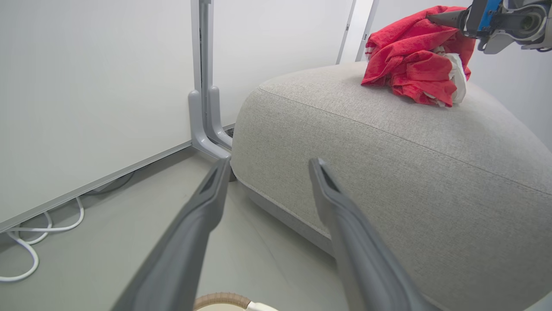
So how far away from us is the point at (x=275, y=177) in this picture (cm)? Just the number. 42.1
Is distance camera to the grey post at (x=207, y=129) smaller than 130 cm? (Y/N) Y
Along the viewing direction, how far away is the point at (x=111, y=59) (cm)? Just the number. 42.1
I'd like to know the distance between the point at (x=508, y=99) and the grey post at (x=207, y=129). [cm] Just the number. 144.7
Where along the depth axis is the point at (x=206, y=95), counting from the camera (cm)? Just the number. 67.8
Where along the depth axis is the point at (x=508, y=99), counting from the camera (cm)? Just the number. 100.1
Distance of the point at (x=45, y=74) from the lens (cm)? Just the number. 34.4
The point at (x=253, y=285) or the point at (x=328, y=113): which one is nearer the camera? point at (x=328, y=113)
